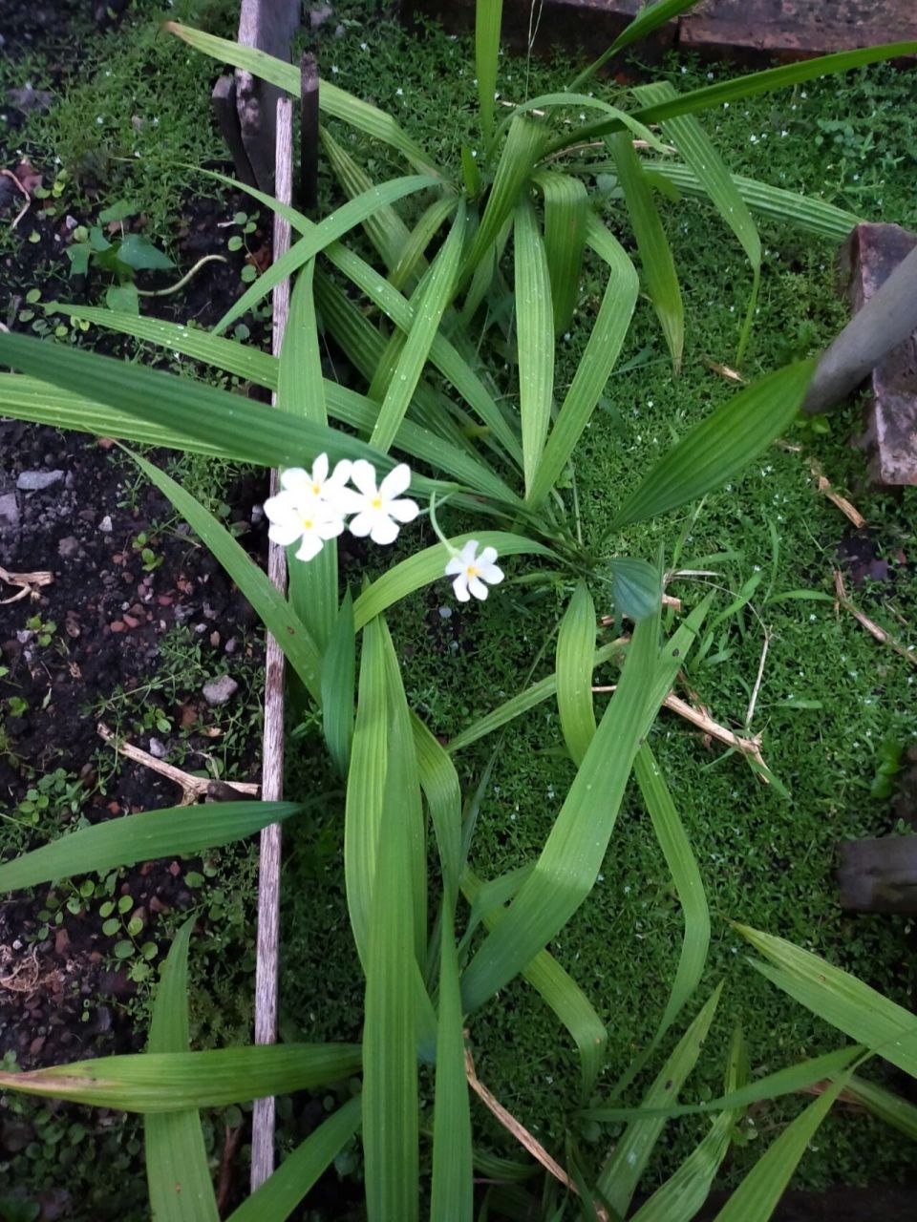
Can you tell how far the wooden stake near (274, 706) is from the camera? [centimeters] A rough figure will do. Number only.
81
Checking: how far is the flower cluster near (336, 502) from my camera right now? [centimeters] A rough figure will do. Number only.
58
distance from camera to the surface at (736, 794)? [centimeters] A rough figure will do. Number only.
92
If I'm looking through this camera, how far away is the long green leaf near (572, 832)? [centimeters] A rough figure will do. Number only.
65
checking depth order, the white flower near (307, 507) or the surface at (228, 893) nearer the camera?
white flower near (307, 507)
